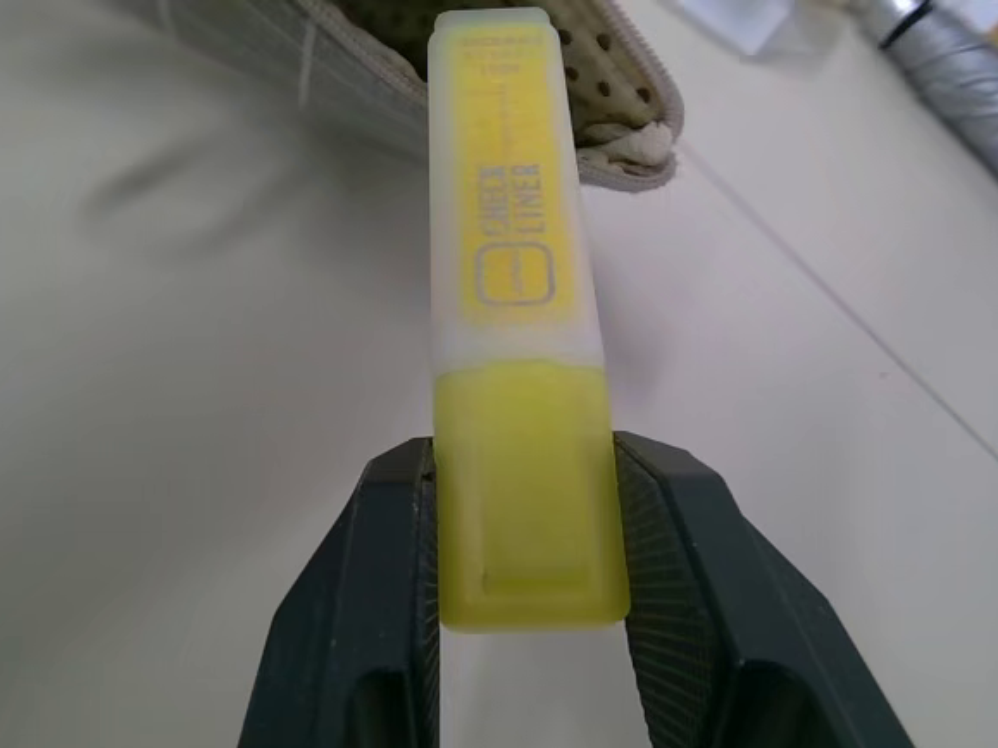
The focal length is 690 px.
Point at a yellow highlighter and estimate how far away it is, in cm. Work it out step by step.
Location: (516, 330)
Edges: (433, 324), (597, 316)
Apparent span = sqrt((597 - 433)**2 + (324 - 316)**2) = 164 px
True span ~ 2.4 cm
Depth = focal length * true span / apparent span = 690 * 2.4 / 164 = 10.1 cm
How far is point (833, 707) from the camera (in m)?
0.056
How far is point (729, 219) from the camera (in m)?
0.310
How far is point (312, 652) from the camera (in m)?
0.060
